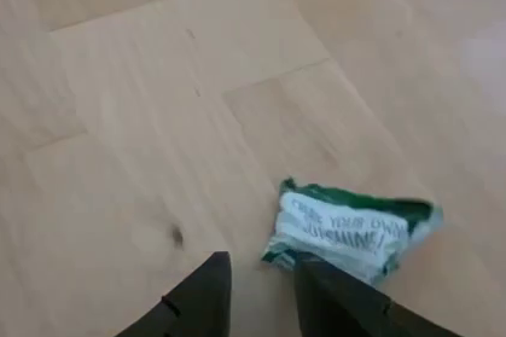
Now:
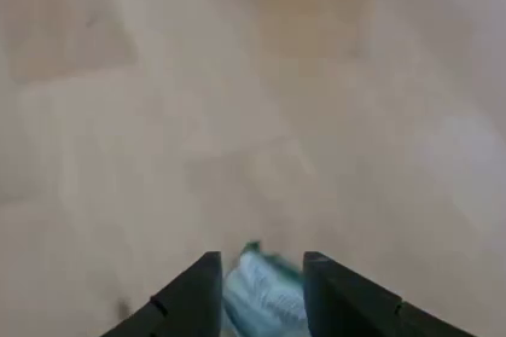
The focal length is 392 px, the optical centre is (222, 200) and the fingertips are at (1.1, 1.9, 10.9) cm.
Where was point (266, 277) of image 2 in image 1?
[314, 209]
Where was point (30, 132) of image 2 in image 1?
[68, 74]
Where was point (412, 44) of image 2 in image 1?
out of view
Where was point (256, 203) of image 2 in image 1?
[297, 129]
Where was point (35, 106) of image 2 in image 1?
[70, 49]
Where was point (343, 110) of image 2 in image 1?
[381, 29]
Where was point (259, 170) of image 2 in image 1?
[297, 96]
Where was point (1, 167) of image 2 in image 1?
[44, 109]
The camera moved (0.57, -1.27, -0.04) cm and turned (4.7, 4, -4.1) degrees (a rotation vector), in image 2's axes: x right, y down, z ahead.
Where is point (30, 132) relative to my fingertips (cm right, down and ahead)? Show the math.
Same point in image 1: (68, 74)
Lens distortion: small
Corrected for the turn = (68, 74) rotated by (-4.7, -4, 4.1) degrees = (48, 94)
Shift in y = 94 - 132 = -38 px
Pixels from centre = 94 - 200 = -106 px
Depth = (focal length · move down - pixels from centre · move ahead) / shift = (392 · (-1.27) - (-106) · (-0.04)) / (-38) = (-497.84 - 4.24) / (-38) = -502.08 / (-38) = 13.2 cm
Right of the camera = (x - centre x) · depth / focal length = (30 - 222) · 13.2 / 392 = -6.5 cm
Down from the camera = (y - centre y) · depth / focal length = (132 - 200) · 13.2 / 392 = -2.3 cm
From the fingertips = (right, down, depth) - fingertips = (-6.5, -2.3, 13.2) - (1.1, 1.9, 10.9) = (-7.6, -4.2, 2.3) cm
Between the fingers? no
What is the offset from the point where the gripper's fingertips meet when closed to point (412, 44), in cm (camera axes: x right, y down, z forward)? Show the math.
Same point in image 1: out of view, so can't triangulate
Depth ≈ 18.7 cm
Right of the camera = (x - centre x) · depth / focal length = (412 - 222) · 18.7 / 392 = 9.1 cm
Down from the camera = (y - centre y) · depth / focal length = (44 - 200) · 18.7 / 392 = -7.4 cm
From the fingertips = (right, down, depth) - fingertips = (9.1, -7.4, 18.7) - (1.1, 1.9, 10.9) = (8.0, -9.3, 7.8) cm
Between the fingers? no
